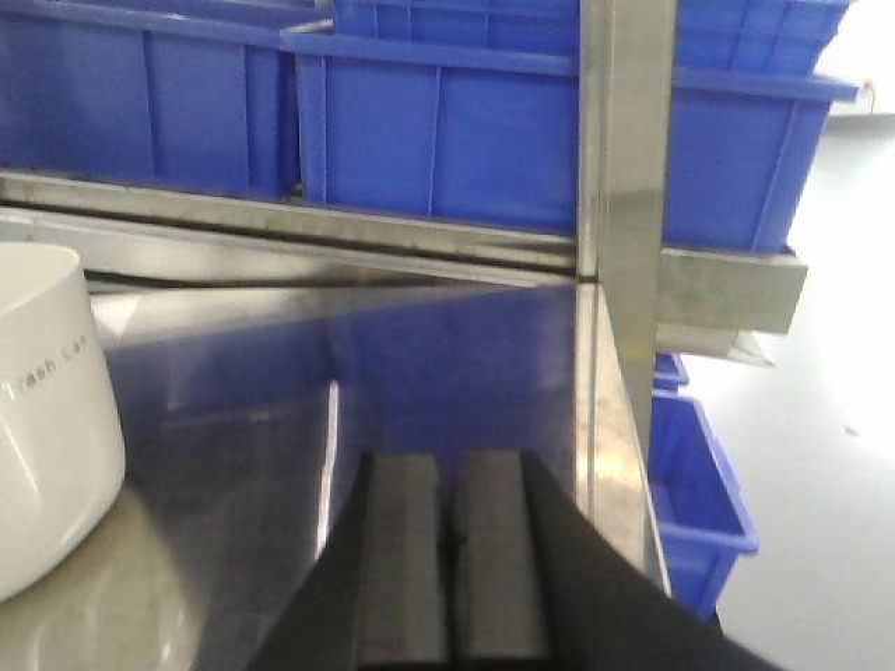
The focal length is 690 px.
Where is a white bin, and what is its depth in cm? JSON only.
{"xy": [42, 434], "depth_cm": 27.0}
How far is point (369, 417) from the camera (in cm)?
38.0
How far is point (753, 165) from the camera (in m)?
0.55
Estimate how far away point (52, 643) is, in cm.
25.1
